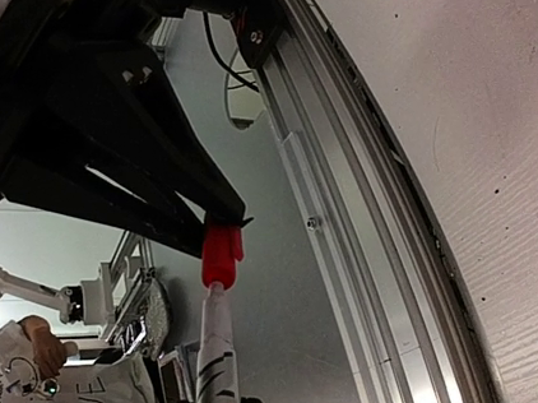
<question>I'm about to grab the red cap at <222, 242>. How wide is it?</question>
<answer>14 millimeters</answer>
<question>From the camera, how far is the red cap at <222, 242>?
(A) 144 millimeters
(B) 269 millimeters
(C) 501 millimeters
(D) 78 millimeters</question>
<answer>(A) 144 millimeters</answer>
